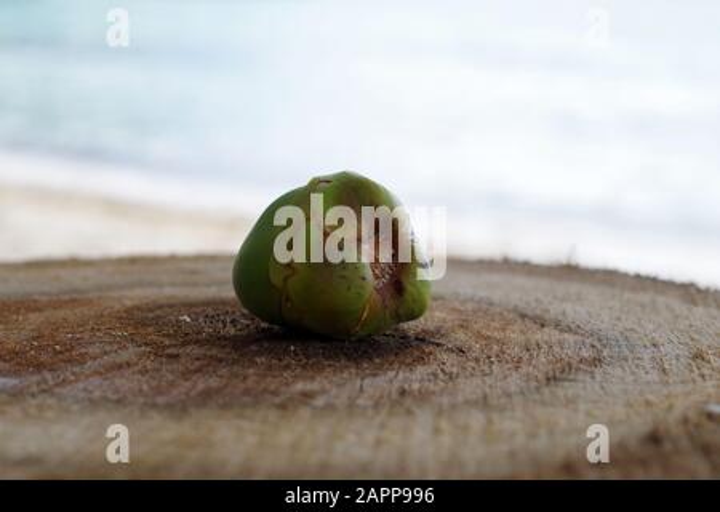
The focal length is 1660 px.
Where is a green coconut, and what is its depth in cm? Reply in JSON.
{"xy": [330, 280], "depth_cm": 58.5}
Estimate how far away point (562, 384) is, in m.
0.56
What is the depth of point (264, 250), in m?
0.60
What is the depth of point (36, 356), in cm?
58.3
